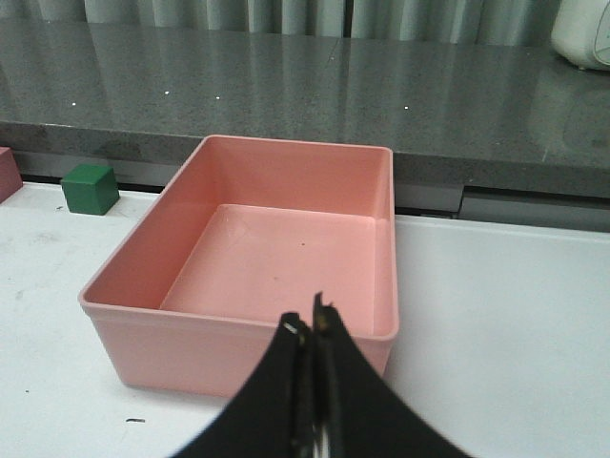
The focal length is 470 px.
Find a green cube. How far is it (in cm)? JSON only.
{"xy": [90, 186], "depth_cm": 60.4}
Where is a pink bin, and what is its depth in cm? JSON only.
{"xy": [261, 224], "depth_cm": 60.6}
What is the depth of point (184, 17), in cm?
117.9
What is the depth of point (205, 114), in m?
0.690
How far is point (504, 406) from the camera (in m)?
0.397
